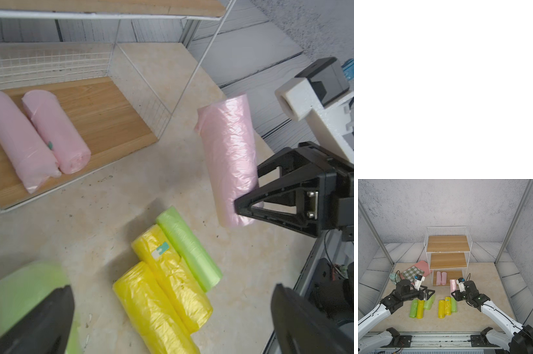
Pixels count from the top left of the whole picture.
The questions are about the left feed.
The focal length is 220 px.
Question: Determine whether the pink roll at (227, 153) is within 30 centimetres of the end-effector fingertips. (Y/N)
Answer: Y

